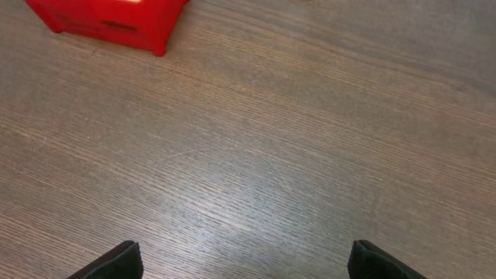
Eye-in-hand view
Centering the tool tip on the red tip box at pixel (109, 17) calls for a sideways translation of 4.7 in to the left.
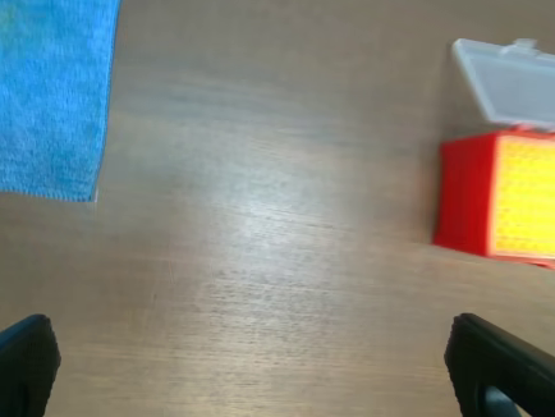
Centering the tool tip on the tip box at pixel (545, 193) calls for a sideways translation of 7.7 in to the right.
